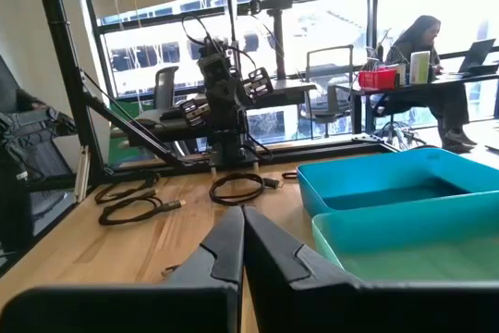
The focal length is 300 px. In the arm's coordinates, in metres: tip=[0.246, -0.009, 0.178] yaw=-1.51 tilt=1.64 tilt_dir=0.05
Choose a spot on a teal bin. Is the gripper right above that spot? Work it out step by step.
Teal bin: at (434, 240)
Where the gripper would land: below the picture
Gap right in the picture ~ 0.244 m
Gap up in the picture ~ 0.237 m
Picture right, in the arm's axes = (cos(yaw), sin(yaw)) = (cos(-1.51), sin(-1.51)) = (0.061, -0.998)
Picture up, in the arm's axes = (-sin(yaw), cos(yaw)) = (0.998, 0.061)
Move = gap right * picture right + gap up * picture up = 0.244 * (0.061, -0.998) + 0.237 * (0.998, 0.061) = (0.251, -0.229) m
Target = tip + move = (0.246, -0.009) + (0.251, -0.229) = (0.497, -0.238) m
Distance to move = sqrt(0.251**2 + (-0.229)**2) = 0.340 m
Lined up (within 0.02 m)? 0.340 >= 0.02, so no
